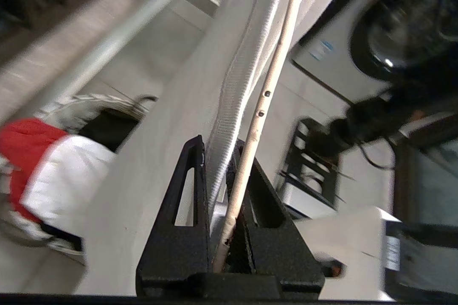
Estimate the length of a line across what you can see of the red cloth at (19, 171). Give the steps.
Actual size ≈ 18.3 cm
Edge pixels: (10, 202), (37, 118)
Size in the image = √((37 - 10)² + (202 - 118)²) = 88 px
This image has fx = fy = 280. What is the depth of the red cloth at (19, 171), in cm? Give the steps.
Distance from the camera = focal length × actual size / size in the image = 280 × 18.3 / 88 = 58.2 cm
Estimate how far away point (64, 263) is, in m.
0.78
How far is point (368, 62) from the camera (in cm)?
130.1
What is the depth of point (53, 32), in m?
0.79
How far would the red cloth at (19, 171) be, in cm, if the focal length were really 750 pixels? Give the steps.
Distance from the camera = focal length × actual size / size in the image = 750 × 18.3 / 88 = 156.0 cm
